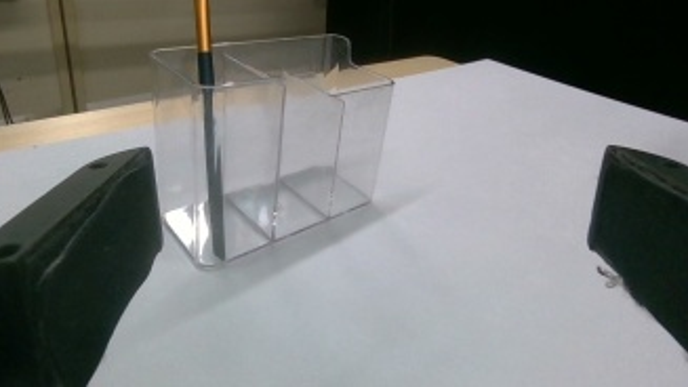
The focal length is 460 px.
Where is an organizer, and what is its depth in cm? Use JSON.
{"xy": [270, 137], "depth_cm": 22.4}
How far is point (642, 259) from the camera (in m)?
0.078
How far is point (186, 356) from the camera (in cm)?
18.9
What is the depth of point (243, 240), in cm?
24.2
